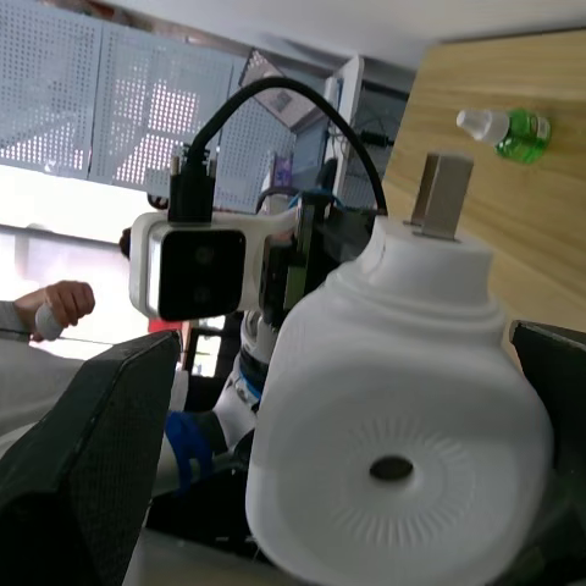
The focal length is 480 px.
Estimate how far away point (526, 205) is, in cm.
42.0
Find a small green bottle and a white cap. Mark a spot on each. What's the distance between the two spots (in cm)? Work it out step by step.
Small green bottle: pixel (518, 133), depth ~ 40.1 cm
White cap: pixel (485, 125), depth ~ 39.9 cm
Difference across the image ~ 2.9 cm
Depth difference = 40.1 - 39.9 = 0.2 cm
Straight-line distance = sqrt(difference across the image**2 + depth difference**2) = sqrt(2.9**2 + 0.2**2) = 2.9 cm
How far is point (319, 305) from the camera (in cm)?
9.4
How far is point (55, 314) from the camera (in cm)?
93.5
